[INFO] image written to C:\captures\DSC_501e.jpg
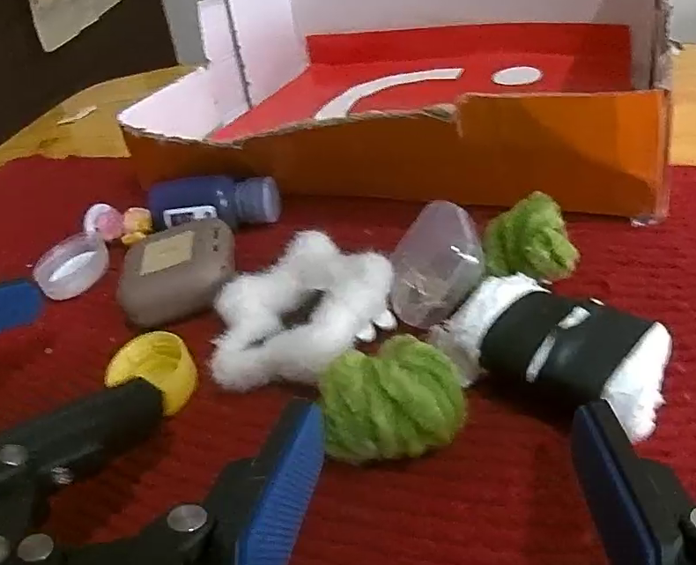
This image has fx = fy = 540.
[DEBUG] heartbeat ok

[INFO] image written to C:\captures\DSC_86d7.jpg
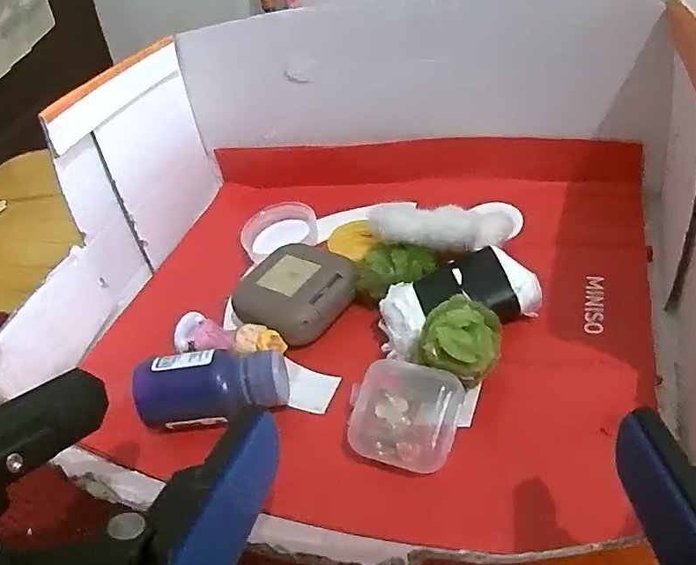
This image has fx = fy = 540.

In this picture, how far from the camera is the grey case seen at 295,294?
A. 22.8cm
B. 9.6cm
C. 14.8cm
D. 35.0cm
A
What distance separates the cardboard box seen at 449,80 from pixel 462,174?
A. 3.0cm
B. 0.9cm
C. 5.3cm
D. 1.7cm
C
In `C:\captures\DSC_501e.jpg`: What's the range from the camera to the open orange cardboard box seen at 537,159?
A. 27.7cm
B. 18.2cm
B
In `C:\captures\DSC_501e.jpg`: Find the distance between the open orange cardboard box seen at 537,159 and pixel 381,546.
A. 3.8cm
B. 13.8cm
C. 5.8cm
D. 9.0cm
B
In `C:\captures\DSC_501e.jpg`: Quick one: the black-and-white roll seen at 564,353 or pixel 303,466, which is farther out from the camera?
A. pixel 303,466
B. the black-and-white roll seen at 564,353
B
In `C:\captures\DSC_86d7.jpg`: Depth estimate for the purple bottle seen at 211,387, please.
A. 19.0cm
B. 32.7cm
A
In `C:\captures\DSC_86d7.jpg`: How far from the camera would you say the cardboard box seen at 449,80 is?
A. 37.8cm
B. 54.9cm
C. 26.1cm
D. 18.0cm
C
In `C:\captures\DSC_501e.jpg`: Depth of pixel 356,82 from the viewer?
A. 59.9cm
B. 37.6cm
B
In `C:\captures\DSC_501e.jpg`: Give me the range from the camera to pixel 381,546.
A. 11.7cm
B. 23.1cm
A
